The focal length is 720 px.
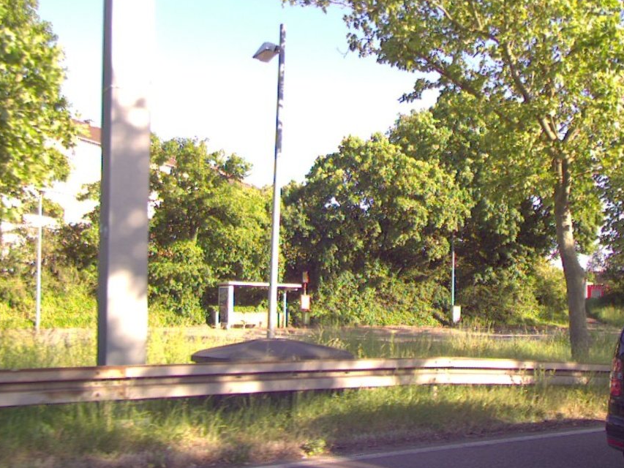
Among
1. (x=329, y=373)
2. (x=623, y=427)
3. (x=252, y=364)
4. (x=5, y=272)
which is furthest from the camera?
(x=5, y=272)

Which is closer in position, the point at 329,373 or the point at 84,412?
the point at 84,412

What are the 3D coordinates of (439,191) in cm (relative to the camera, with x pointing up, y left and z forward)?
(222, -715, 4092)

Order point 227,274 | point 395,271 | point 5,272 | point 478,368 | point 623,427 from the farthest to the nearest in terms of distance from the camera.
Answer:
point 395,271 → point 227,274 → point 5,272 → point 478,368 → point 623,427

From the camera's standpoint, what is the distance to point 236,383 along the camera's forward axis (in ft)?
23.3

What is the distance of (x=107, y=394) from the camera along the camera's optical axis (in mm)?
6473

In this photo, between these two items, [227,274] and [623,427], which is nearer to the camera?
[623,427]

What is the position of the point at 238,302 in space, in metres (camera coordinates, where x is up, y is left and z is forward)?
(-3.63, 4.01, 39.46)

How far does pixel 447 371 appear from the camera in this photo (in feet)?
28.6

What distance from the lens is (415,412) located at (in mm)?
7656

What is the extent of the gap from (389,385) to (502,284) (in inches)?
1661

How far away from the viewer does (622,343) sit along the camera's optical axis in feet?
15.3

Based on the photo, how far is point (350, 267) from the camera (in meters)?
42.4

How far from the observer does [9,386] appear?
6.08 meters

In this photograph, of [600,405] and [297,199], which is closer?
[600,405]

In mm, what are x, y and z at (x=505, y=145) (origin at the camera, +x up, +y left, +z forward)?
(1596, -3679, 13898)

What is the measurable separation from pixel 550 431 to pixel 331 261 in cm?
3417

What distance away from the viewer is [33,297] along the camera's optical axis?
1332 inches

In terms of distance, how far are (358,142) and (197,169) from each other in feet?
32.6

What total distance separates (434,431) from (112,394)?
3.28 m

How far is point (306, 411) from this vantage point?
7419 millimetres

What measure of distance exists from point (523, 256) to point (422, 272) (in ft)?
22.3

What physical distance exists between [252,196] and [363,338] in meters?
26.4
